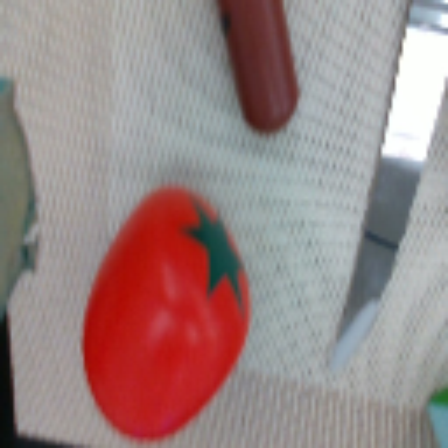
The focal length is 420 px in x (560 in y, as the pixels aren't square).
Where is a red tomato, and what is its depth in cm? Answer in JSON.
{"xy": [169, 313], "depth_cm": 12.7}
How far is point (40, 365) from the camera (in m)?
0.173
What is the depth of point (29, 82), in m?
0.145
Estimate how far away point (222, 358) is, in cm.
13.3
